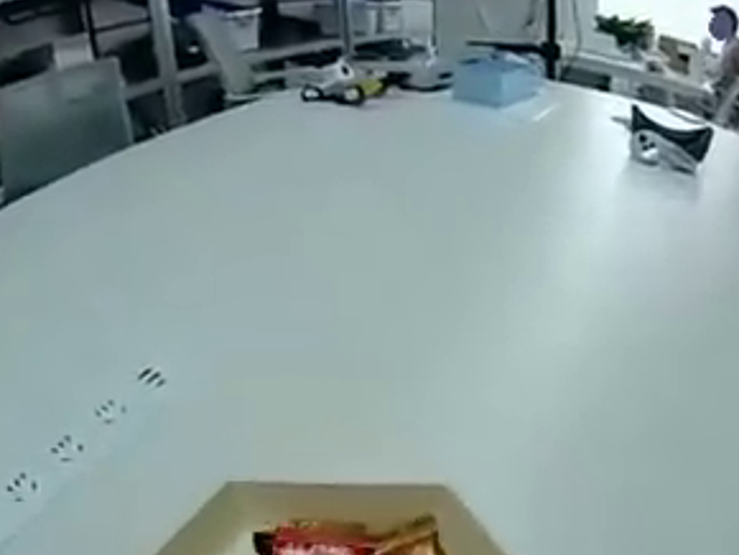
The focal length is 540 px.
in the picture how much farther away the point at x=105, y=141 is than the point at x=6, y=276 ~1.03m
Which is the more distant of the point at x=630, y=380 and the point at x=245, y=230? The point at x=245, y=230
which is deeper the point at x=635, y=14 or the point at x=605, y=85 The point at x=635, y=14
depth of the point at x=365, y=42 ~3.51m
